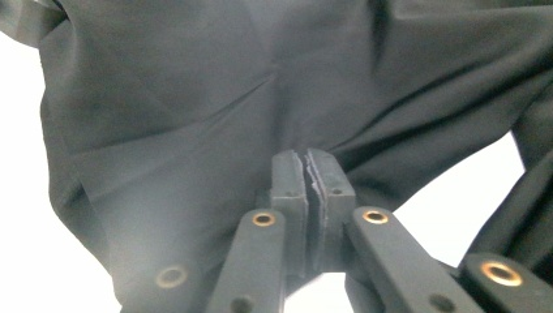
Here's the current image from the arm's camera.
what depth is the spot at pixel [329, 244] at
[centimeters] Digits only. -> 8.0
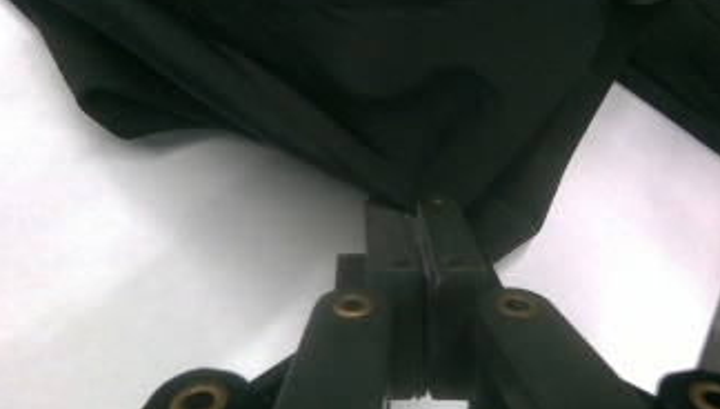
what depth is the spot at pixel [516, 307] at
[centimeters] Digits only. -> 6.9
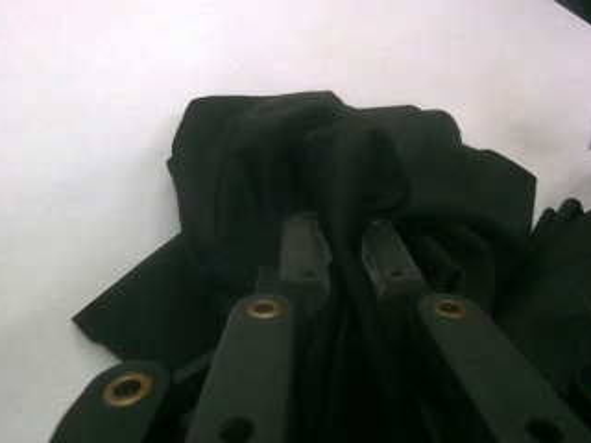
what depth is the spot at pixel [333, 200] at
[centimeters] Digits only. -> 11.1
